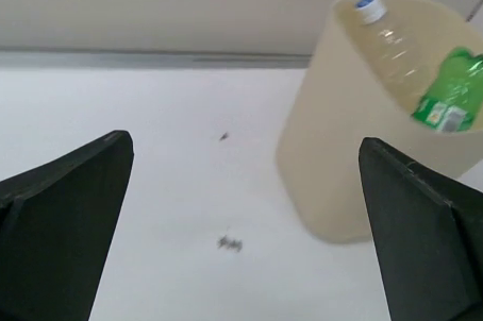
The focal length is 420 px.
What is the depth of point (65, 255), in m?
0.103
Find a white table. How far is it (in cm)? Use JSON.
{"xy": [80, 106], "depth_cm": 59.6}
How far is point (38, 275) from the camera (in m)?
0.091
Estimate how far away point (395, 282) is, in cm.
11.1
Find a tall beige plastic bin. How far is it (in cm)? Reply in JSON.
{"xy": [330, 159], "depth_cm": 47.7}
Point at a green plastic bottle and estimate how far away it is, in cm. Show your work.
Pixel: (456, 90)
Endpoints: (435, 78), (481, 105)
Span in the image = √((481 − 435)² + (105 − 78)²) = 53 px
True span ≈ 5.4 cm
Distance from the camera = focal length × true span / span in the image = 420 × 5.4 / 53 = 42.8 cm
